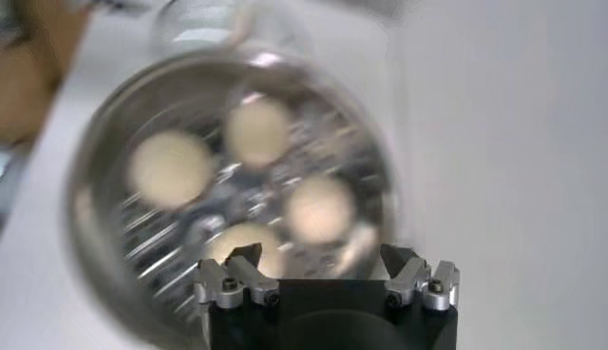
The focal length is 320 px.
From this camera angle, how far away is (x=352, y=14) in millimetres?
681

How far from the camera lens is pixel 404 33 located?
2.322 feet

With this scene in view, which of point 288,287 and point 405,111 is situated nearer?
point 288,287

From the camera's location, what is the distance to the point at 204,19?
1.864 ft

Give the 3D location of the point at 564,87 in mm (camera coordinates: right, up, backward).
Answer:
(556, 196, -675)

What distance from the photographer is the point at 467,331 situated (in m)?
0.516

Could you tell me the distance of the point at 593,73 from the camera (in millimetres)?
679

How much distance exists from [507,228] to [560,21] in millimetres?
477

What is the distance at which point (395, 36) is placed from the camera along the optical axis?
2.289 ft

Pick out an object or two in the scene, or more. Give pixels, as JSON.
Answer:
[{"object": "shiny steamer", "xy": [95, 190]}]

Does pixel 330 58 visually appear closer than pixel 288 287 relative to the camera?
No

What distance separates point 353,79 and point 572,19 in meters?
0.524

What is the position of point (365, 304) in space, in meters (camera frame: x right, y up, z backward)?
(0.027, -0.059, -0.148)

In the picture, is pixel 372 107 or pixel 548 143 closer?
pixel 372 107

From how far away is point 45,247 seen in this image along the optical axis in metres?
0.395

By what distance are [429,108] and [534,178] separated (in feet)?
0.905

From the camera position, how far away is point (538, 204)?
64.5 cm

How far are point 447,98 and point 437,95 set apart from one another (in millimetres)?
30
